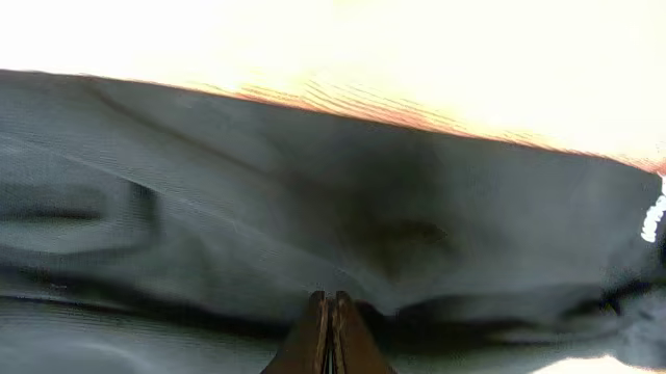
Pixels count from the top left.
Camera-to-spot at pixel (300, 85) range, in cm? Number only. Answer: 13.4
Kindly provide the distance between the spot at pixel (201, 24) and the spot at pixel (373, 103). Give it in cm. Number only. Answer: 7.4
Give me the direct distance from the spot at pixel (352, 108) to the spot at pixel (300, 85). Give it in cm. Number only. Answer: 2.5
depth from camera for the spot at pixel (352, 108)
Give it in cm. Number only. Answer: 14.5
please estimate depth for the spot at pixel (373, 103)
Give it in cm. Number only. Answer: 14.9
